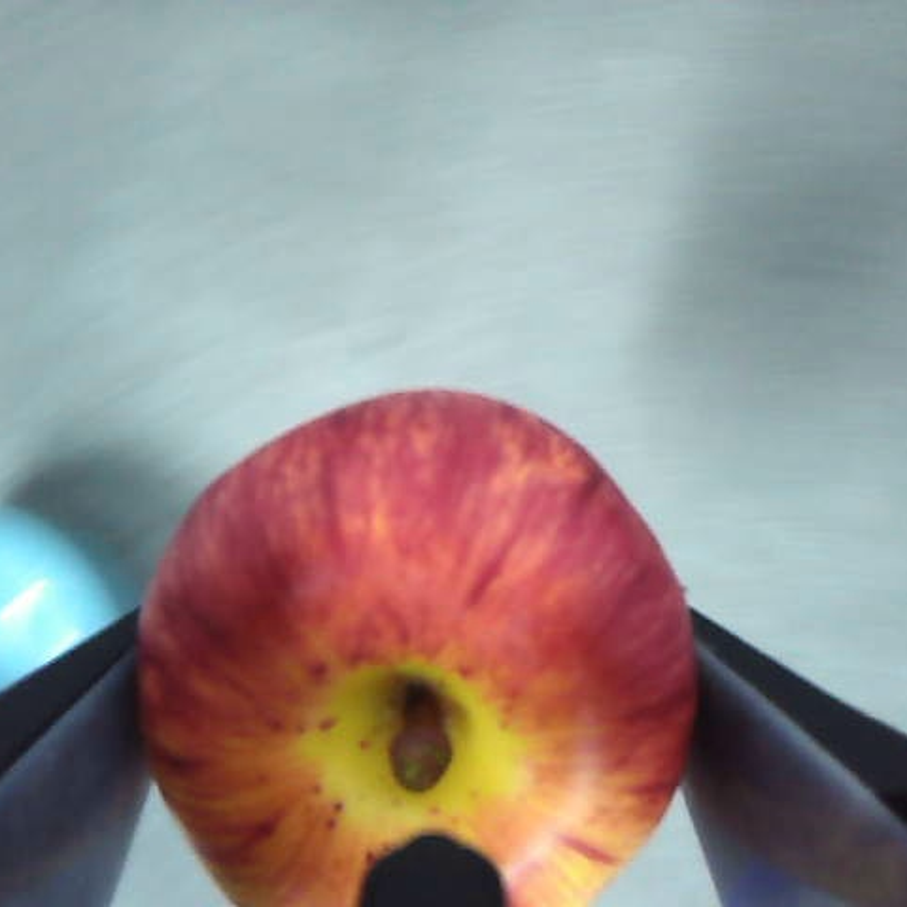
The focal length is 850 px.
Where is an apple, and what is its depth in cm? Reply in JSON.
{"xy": [416, 624], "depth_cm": 8.7}
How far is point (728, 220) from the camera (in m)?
0.281
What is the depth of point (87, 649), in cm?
10.6
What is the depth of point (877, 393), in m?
0.271
